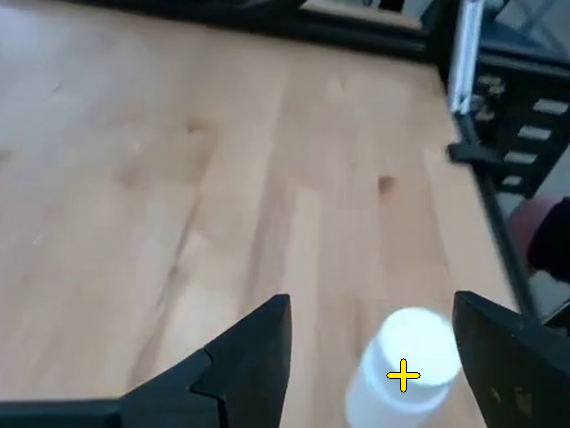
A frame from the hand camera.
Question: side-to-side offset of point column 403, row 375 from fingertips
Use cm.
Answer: right by 1.8cm

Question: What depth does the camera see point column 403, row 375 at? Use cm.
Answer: 16.2cm

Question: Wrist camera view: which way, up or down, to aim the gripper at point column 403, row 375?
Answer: down

